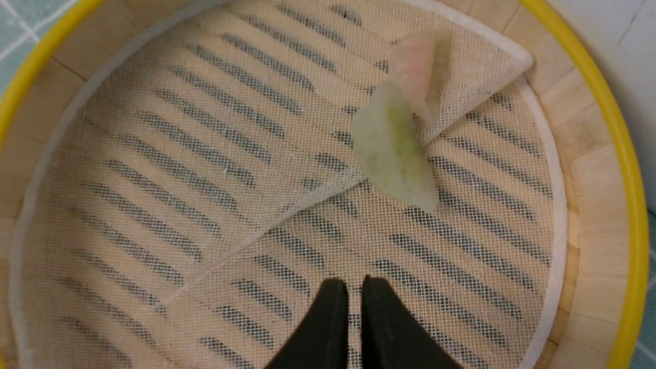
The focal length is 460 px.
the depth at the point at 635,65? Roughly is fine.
19 centimeters
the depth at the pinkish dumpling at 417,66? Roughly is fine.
23 centimeters
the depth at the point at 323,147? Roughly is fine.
22 centimeters
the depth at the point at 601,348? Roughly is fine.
17 centimeters
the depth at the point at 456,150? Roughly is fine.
22 centimeters
